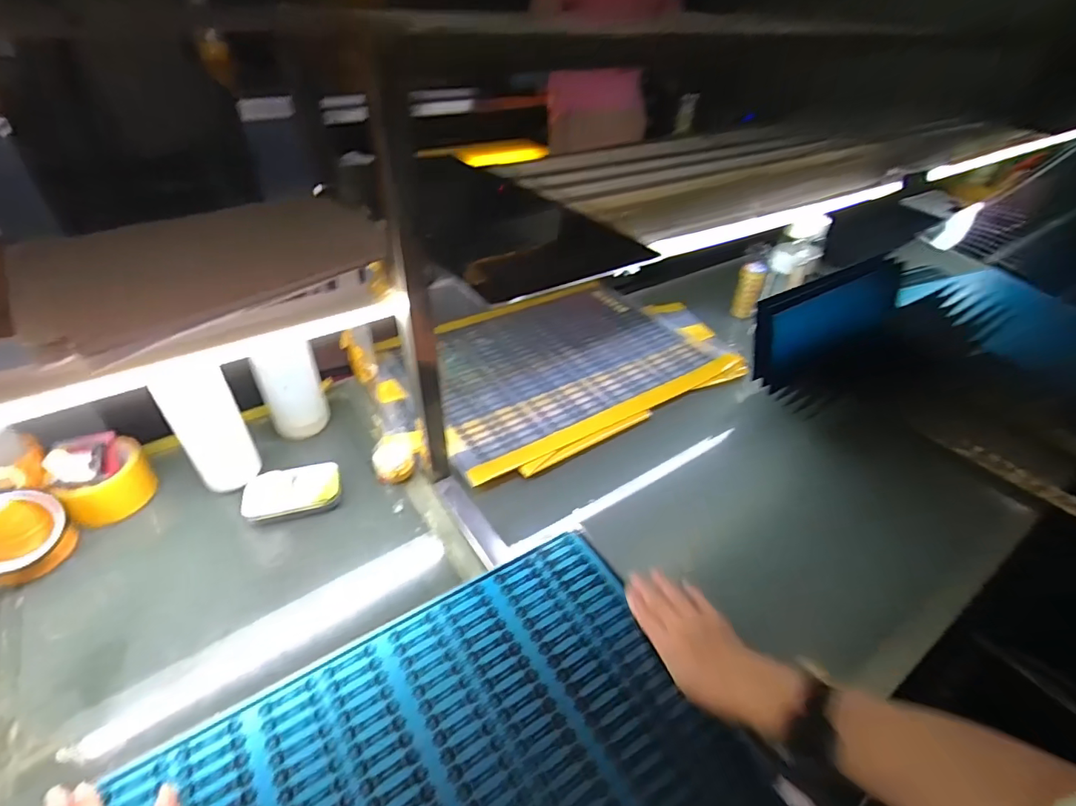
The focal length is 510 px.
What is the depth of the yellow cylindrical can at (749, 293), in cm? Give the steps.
Opposite edges: (755, 261), (741, 319)
True size ~ 12.5 cm
Apparent size = sqrt((755 - 741)**2 + (319 - 261)**2) = 60 px
Depth = focal length * true size / apparent size = 510 * 12.5 / 60 = 106.2 cm
